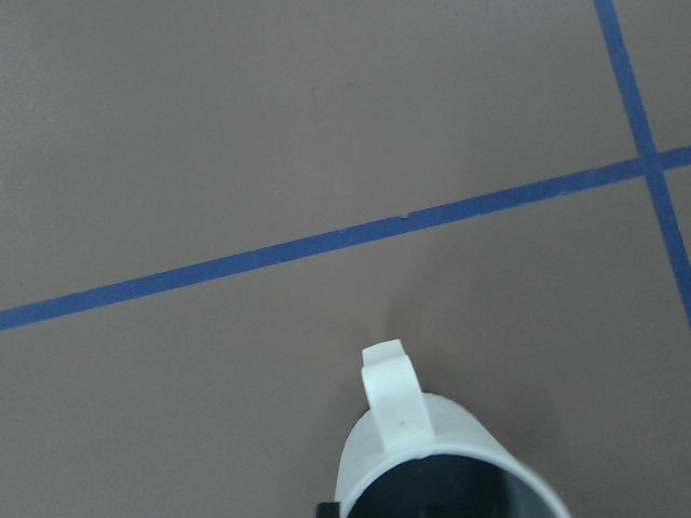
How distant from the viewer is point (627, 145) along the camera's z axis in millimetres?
267

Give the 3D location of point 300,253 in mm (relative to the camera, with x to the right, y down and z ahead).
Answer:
(-24, -5, 266)

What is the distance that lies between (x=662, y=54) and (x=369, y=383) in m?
0.240

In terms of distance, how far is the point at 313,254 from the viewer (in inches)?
10.45

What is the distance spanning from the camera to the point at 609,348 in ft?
0.852

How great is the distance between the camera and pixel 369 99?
10.66 inches

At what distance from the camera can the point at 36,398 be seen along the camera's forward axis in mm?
262

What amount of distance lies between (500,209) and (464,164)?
3.1cm

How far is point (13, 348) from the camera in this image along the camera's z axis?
0.264 m

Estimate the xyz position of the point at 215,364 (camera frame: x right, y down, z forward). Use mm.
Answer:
(-68, 53, 262)

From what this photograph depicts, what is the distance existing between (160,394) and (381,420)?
133mm

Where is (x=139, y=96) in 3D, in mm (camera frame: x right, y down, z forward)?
(-112, -90, 273)

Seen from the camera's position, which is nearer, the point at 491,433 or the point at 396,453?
the point at 396,453

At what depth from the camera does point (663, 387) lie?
258 mm

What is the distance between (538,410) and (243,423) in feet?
0.499

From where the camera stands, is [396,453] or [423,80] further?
[423,80]

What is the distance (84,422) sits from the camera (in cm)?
26.1

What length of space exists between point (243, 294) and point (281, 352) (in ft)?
0.120

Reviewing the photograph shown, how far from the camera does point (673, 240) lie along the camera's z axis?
0.863ft

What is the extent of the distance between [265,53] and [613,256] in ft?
0.706

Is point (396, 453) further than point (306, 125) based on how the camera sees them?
No
